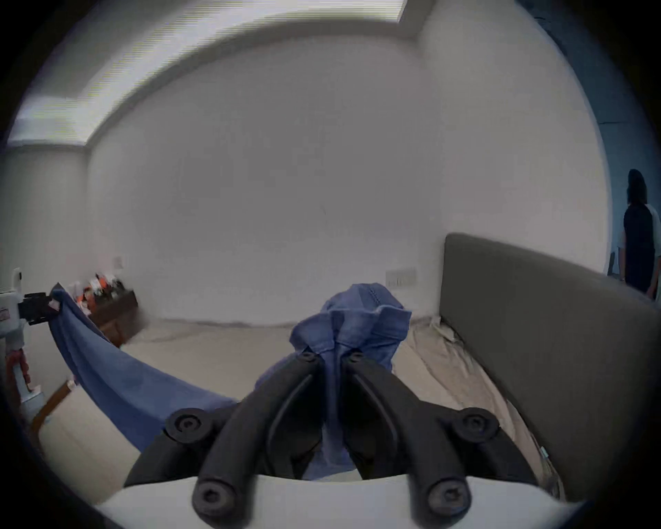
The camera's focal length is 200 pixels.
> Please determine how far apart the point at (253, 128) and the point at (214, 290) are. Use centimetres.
The estimated distance from the point at (214, 290) to the point at (253, 128) is 92.4 cm.
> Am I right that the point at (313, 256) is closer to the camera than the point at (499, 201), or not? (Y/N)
N
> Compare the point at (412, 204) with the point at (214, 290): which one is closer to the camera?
Of the point at (214, 290) and the point at (412, 204), the one nearer the lens is the point at (412, 204).
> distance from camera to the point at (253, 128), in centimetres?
The distance from the camera to the point at (253, 128) is 78.5 cm.
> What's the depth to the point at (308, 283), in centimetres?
From the viewpoint of this photo, the point at (308, 283) is 101.4 cm away.
